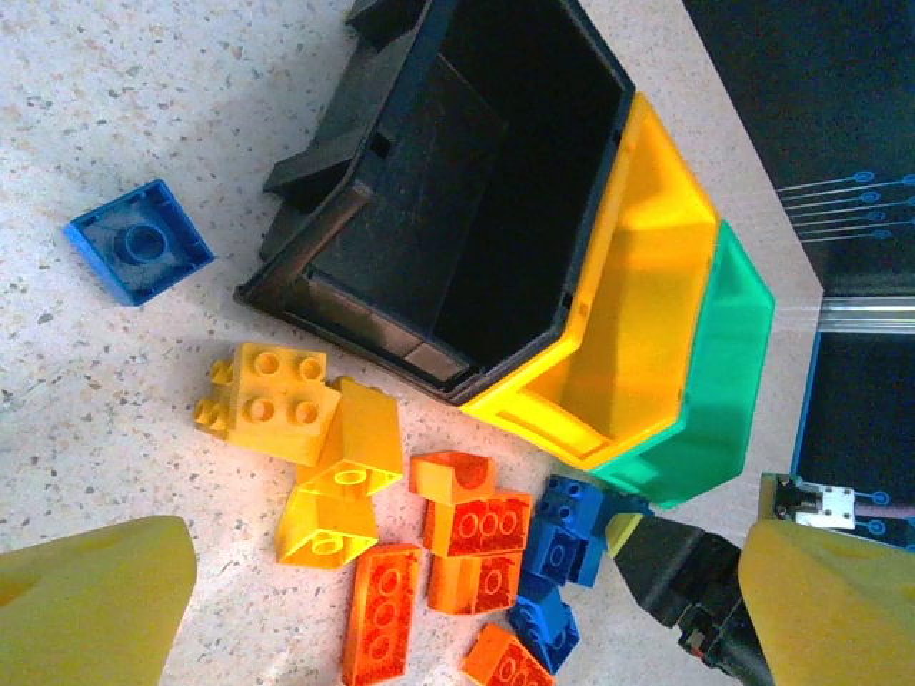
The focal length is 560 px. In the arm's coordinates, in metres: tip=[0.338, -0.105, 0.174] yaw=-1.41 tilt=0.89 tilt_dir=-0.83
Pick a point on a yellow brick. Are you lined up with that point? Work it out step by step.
Yellow brick: pixel (360, 463)
Going straight down, the gripper lands at: (160, 423)
Offset right in the image ≈ 0.057 m
Offset up in the image ≈ -0.016 m
Image right, in the arm's axes = (cos(yaw), sin(yaw)) = (cos(-1.41), sin(-1.41)) = (0.160, -0.987)
Image up, in the arm's axes = (-sin(yaw), cos(yaw)) = (0.987, 0.160)
Move = offset right * image right + offset up * image up = 0.057 * (0.160, -0.987) + (-0.016) * (0.987, 0.160) = (-0.007, -0.059) m
New position = tip + move = (0.338, -0.105) + (-0.007, -0.059) = (0.331, -0.164) m
Length of the move = sqrt((-0.007)^2 + (-0.059)^2) = 0.059 m
Lined up (within 0.02 m)? 0.059 >= 0.02, so no
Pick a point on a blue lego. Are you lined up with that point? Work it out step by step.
Blue lego: pixel (140, 243)
Going straight down, the gripper lands at: (160, 423)
Offset right in the image ≈ -0.011 m
Offset up in the image ≈ 0.065 m
Image right, in the arm's axes = (cos(yaw), sin(yaw)) = (cos(-1.41), sin(-1.41)) = (0.160, -0.987)
Image up, in the arm's axes = (-sin(yaw), cos(yaw)) = (0.987, 0.160)
Move = offset right * image right + offset up * image up = -0.011 * (0.160, -0.987) + 0.065 * (0.987, 0.160) = (0.062, 0.021) m
New position = tip + move = (0.338, -0.105) + (0.062, 0.021) = (0.400, -0.084) m
Length of the move = sqrt(0.062^2 + 0.021^2) = 0.065 m
Lined up (within 0.02 m)? 0.065 >= 0.02, so no
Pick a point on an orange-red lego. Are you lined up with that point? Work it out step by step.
Orange-red lego: pixel (389, 568)
Going straight down, the gripper lands at: (160, 423)
Offset right in the image ≈ 0.096 m
Offset up in the image ≈ -0.080 m
Image right, in the arm's axes = (cos(yaw), sin(yaw)) = (cos(-1.41), sin(-1.41)) = (0.160, -0.987)
Image up, in the arm's axes = (-sin(yaw), cos(yaw)) = (0.987, 0.160)
Move = offset right * image right + offset up * image up = 0.096 * (0.160, -0.987) + (-0.080) * (0.987, 0.160) = (-0.064, -0.108) m
New position = tip + move = (0.338, -0.105) + (-0.064, -0.108) = (0.274, -0.213) m
Length of the move = sqrt((-0.064)^2 + (-0.108)^2) = 0.126 m
Lined up (within 0.02 m)? 0.126 >= 0.02, so no
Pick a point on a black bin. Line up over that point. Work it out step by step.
Black bin: pixel (426, 239)
Going straight down, the gripper lands at: (160, 423)
Offset right in the image ≈ 0.127 m
Offset up in the image ≈ 0.082 m
Image right, in the arm's axes = (cos(yaw), sin(yaw)) = (cos(-1.41), sin(-1.41)) = (0.160, -0.987)
Image up, in the arm's axes = (-sin(yaw), cos(yaw)) = (0.987, 0.160)
Move = offset right * image right + offset up * image up = 0.127 * (0.160, -0.987) + 0.082 * (0.987, 0.160) = (0.101, -0.112) m
New position = tip + move = (0.338, -0.105) + (0.101, -0.112) = (0.439, -0.217) m
Length of the move = sqrt(0.101^2 + (-0.112)^2) = 0.151 m
Lined up before the move (within 0.02 m)? 0.151 >= 0.02, so no
